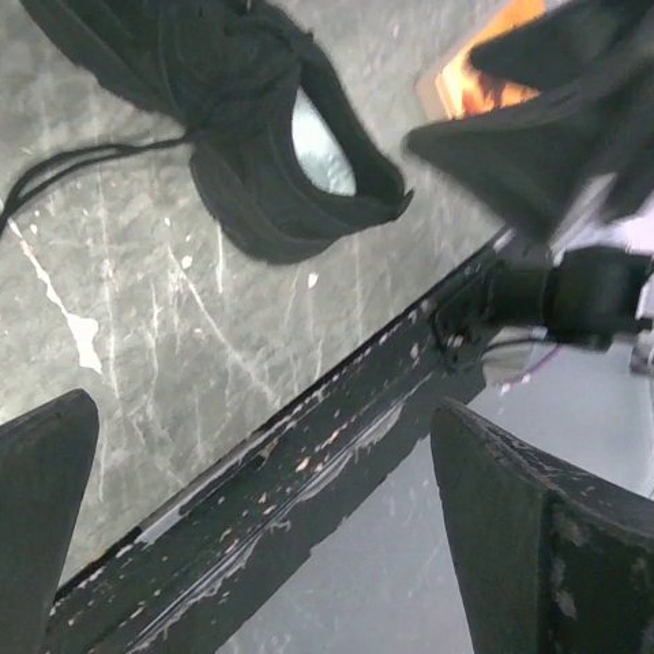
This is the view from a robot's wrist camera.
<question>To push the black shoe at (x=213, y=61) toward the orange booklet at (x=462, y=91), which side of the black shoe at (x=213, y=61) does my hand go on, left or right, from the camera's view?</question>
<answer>left</answer>
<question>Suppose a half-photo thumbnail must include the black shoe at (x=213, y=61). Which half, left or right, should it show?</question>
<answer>left</answer>
